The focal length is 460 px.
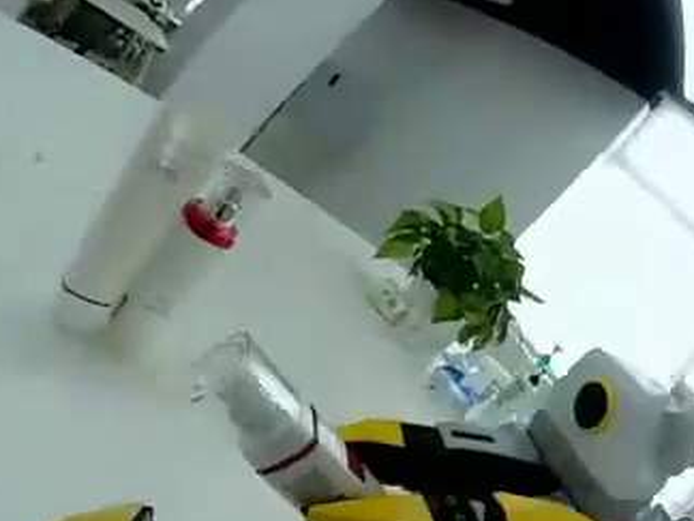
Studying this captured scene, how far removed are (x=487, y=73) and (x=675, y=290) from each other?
180.2cm

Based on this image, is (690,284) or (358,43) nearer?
(690,284)

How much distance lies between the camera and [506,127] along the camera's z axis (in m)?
2.626

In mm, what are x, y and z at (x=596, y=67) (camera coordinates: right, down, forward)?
(1488, -1168, 2227)

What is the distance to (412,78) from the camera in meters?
3.226

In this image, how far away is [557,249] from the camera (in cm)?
243.4

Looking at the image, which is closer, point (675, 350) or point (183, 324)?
point (183, 324)

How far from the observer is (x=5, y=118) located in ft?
1.169

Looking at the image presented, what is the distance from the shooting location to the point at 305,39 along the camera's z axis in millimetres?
2586

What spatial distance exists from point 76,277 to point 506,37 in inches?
124.95

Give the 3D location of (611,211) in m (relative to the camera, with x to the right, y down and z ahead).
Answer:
(1.474, -0.301, 2.212)

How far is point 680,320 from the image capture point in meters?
1.846

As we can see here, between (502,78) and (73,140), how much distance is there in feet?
9.397

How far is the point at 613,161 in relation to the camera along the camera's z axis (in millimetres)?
2229

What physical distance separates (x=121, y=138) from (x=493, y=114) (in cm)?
268.9

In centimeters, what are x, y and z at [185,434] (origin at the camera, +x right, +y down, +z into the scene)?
(-8.1, 8.6, 20.5)

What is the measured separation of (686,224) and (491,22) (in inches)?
73.47

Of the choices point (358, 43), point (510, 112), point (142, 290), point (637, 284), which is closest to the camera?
point (142, 290)

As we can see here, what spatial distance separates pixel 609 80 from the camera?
2.174 m

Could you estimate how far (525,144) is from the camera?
2513 millimetres

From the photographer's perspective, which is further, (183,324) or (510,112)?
(510,112)

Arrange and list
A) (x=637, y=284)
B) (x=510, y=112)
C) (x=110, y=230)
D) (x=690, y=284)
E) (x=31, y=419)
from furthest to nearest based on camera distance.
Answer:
(x=510, y=112) → (x=637, y=284) → (x=690, y=284) → (x=110, y=230) → (x=31, y=419)

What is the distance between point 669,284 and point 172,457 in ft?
8.101
